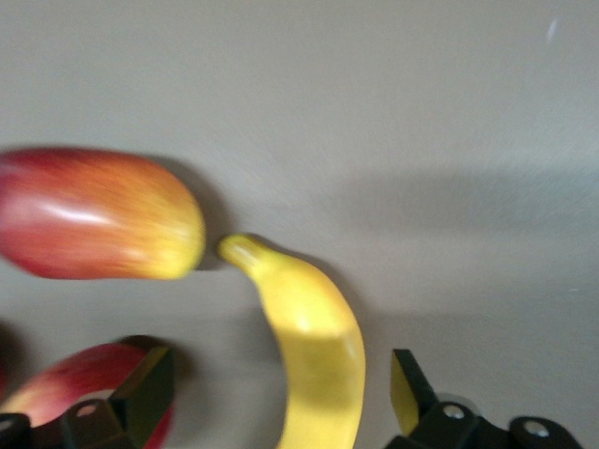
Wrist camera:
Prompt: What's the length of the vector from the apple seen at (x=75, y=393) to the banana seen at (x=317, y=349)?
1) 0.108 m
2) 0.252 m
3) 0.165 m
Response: 1

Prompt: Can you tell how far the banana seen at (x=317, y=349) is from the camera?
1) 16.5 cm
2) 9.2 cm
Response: 1

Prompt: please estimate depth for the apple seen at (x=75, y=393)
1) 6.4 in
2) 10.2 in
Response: 1

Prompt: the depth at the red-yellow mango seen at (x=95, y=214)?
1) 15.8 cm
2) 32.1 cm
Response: 1

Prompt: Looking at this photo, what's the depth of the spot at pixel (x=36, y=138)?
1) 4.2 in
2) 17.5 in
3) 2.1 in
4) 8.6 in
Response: 4

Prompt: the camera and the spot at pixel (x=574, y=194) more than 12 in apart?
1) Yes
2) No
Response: 2

